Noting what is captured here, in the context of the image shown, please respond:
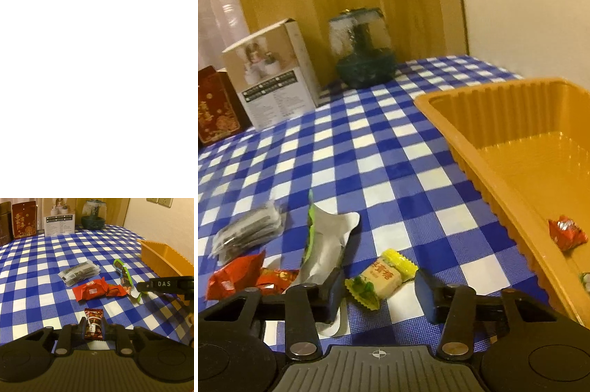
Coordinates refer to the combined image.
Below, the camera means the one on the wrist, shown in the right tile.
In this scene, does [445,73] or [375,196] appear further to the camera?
[445,73]

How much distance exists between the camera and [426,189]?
242 millimetres

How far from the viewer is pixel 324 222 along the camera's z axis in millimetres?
201

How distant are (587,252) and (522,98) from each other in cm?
18.1

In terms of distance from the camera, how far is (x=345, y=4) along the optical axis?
1.505 ft

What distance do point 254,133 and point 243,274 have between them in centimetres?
37.2

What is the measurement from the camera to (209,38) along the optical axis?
94.4 centimetres

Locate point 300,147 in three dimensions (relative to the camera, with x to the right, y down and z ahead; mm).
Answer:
(-134, -72, 355)

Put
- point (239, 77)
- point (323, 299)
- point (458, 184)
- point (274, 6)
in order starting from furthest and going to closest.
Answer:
point (274, 6), point (239, 77), point (458, 184), point (323, 299)

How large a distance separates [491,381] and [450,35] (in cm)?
70.4

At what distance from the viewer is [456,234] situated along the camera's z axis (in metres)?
0.197

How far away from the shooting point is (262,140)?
0.413m

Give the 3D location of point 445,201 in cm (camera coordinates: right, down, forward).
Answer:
(4.6, 0.4, 22.6)

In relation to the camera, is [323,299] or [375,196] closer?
[323,299]

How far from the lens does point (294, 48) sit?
1.244 feet

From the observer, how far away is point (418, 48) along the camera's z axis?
57.3cm

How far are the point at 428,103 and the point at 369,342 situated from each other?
0.202 meters
